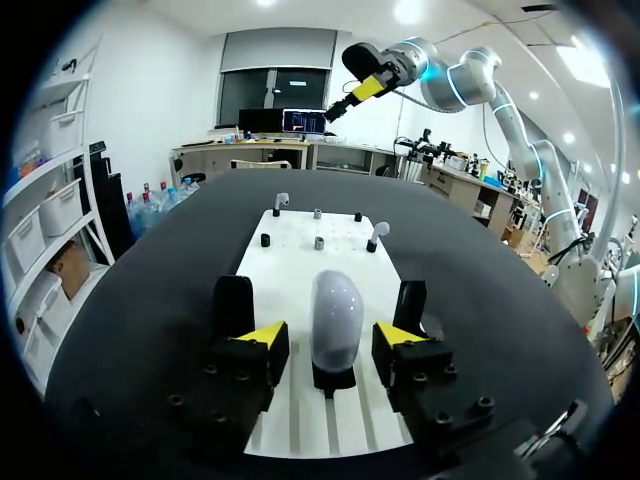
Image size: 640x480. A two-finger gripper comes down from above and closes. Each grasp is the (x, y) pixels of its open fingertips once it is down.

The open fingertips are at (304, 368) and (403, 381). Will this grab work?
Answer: No

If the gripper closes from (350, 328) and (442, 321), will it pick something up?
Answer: No

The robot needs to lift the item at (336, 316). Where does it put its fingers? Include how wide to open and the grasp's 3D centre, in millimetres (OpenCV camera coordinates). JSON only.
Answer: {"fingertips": [[288, 339], [374, 333]], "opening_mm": 48, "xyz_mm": [2, 50, 105]}

